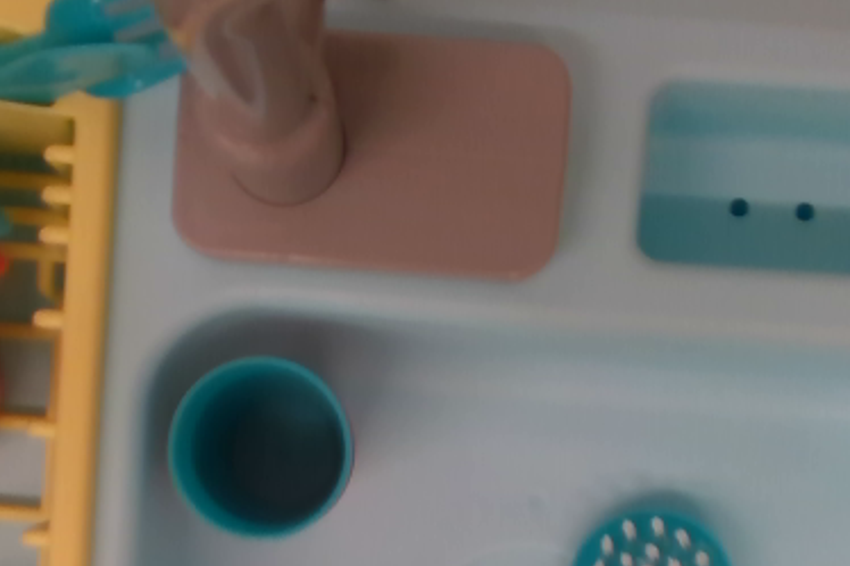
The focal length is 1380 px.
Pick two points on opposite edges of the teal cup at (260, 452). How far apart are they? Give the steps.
Actual size ≈ 4.2 cm
Edges: (260, 358), (260, 535)
Size in the image = 535 - 358 = 177 px
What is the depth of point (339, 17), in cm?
30.2
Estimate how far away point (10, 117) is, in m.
0.317
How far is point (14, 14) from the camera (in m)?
0.310
